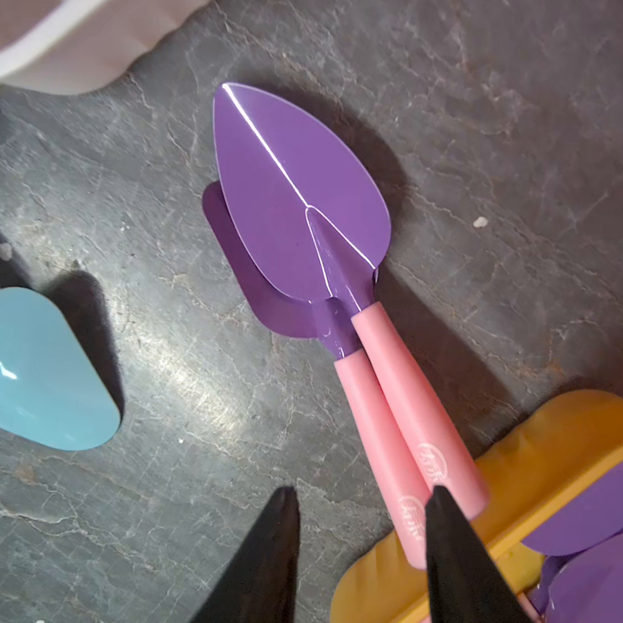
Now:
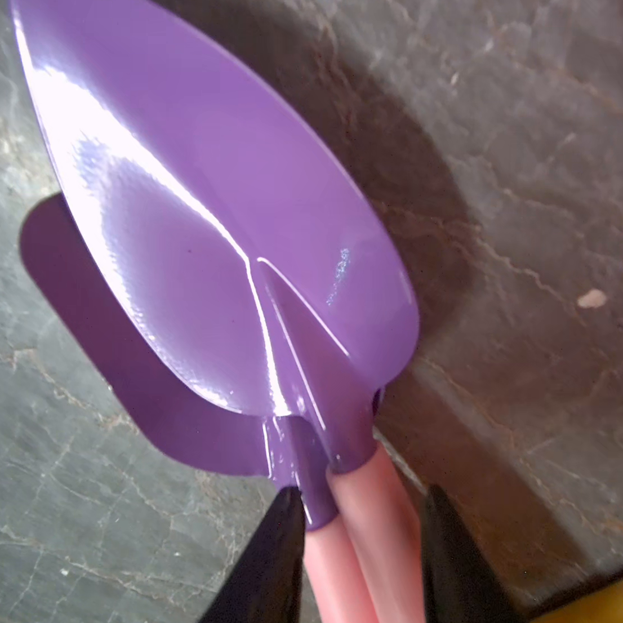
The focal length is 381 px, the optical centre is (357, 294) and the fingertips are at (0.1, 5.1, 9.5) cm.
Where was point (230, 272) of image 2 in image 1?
[297, 216]
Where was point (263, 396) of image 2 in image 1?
[315, 288]
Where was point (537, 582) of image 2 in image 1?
[486, 422]
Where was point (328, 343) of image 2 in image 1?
[347, 248]
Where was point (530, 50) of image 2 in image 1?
[428, 105]
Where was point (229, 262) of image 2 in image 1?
[297, 210]
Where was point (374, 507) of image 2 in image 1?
[379, 329]
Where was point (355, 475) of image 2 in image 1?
[366, 310]
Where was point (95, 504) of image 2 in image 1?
[207, 381]
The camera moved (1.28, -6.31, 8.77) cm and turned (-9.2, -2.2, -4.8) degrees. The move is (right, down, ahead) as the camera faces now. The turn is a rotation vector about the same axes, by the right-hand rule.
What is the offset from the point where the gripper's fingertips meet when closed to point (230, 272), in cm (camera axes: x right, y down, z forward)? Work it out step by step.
Match in image 1: (297, 216)
Lens distortion: small
Without the rotation = (297, 216) rotated by (9.2, 2.2, 4.8) degrees = (319, 146)
Parallax in y = 146 - 272 = -126 px
Pixels from centre = 146 - 294 = -148 px
Depth = (focal length * move down - pixels from centre * move ahead) / parallax = (381 * (-6.31) - (-148) * 8.77) / (-126) = (-2404.11 - (-1297.96)) / (-126) = -1106.15 / (-126) = 8.8 cm
Right of the camera = (x - centre x) * depth / focal length = (230 - 357) * 8.8 / 381 = -2.9 cm
Down from the camera = (y - centre y) * depth / focal length = (272 - 294) * 8.8 / 381 = -0.5 cm
From the fingertips = (right, down, depth) - fingertips = (-2.9, -0.5, 8.8) - (0.1, 5.1, 9.5) = (-3.0, -5.6, -0.7) cm
Between the fingers? no
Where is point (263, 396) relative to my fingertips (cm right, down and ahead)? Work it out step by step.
Match in image 1: (315, 288)
Lens distortion: small
Without the rotation = (315, 288) rotated by (9.2, 2.2, 4.8) degrees = (332, 223)
Parallax in y = 223 - 396 = -173 px
Pixels from centre = 223 - 294 = -71 px
Depth = (focal length * move down - pixels from centre * move ahead) / parallax = (381 * (-6.31) - (-71) * 8.77) / (-173) = (-2404.11 - (-622.67)) / (-173) = -1781.44 / (-173) = 10.3 cm
Right of the camera: about -2.5 cm
Down from the camera: about 2.6 cm
From the fingertips = (right, down, depth) - fingertips = (-2.5, 2.6, 10.3) - (0.1, 5.1, 9.5) = (-2.6, -2.5, 0.8) cm
Between the fingers? no
